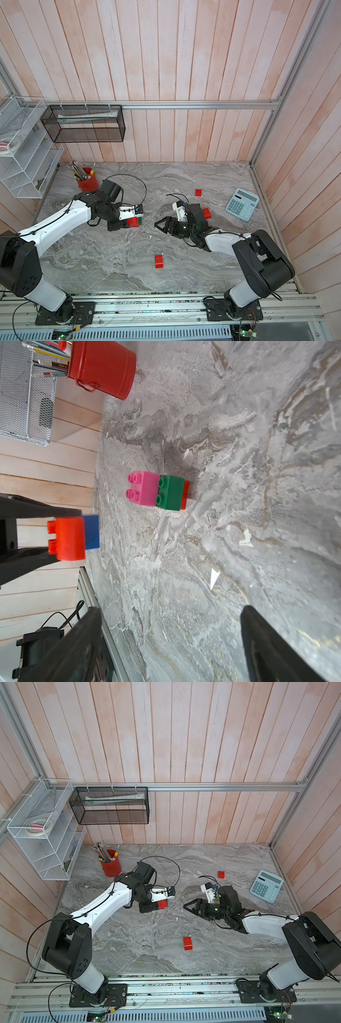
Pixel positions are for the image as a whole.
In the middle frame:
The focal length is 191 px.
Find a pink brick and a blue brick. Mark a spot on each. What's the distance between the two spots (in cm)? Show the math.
Pink brick: at (144, 488), depth ≈ 19.1 cm
Blue brick: at (90, 531), depth ≈ 17.5 cm
Offset across the image ≈ 6.0 cm
Depth offset = 19.1 - 17.5 = 1.6 cm
Straight-line distance = sqrt(offset across the image^2 + depth offset^2) = sqrt(6.0^2 + 1.6^2) = 6.2 cm
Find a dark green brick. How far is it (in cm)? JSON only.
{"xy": [171, 493], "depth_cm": 19.4}
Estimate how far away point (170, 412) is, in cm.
26.3
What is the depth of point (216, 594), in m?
0.175
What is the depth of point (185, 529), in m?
0.219
